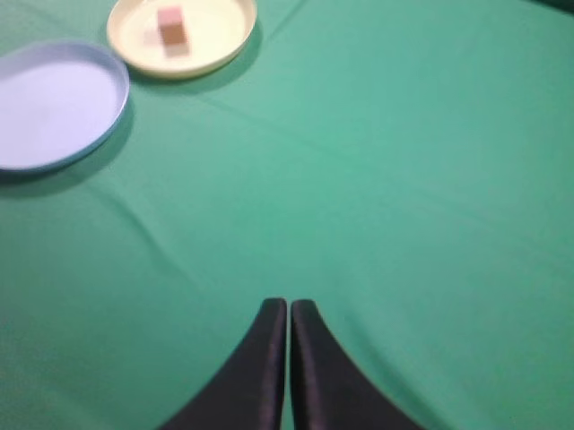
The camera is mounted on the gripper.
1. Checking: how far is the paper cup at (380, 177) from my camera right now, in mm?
The camera can't see the paper cup from here.
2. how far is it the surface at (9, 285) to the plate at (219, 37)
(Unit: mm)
372 millimetres
